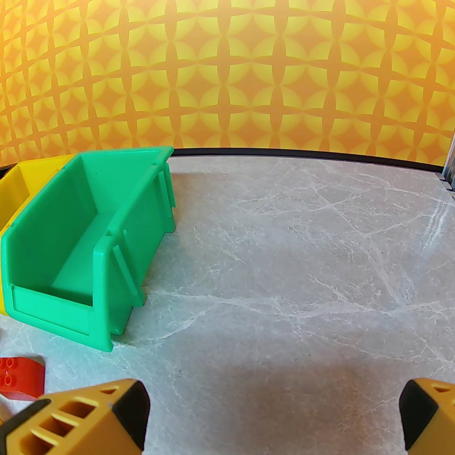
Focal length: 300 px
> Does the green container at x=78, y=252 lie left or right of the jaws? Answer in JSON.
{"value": "left"}
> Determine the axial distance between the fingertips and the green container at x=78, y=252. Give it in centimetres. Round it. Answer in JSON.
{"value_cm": 17}
